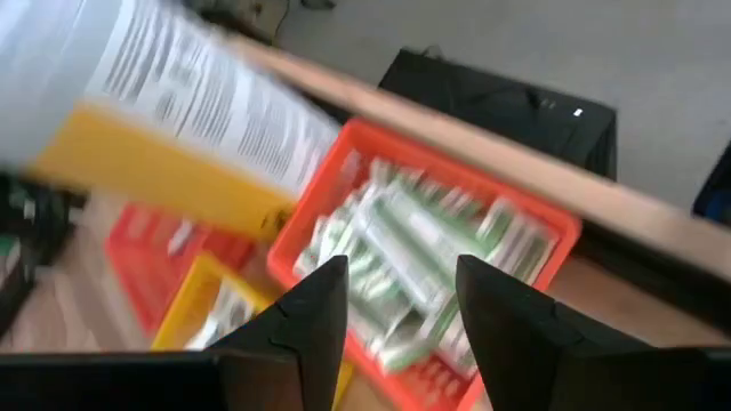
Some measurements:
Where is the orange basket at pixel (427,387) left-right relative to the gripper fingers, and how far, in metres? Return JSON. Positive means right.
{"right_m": 0.017}

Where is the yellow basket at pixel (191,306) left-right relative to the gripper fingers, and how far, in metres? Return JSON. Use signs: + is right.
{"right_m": -0.154}

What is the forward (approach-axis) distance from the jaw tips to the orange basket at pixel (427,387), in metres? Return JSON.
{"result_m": 0.042}

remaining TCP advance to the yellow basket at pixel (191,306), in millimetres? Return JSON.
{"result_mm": 150}

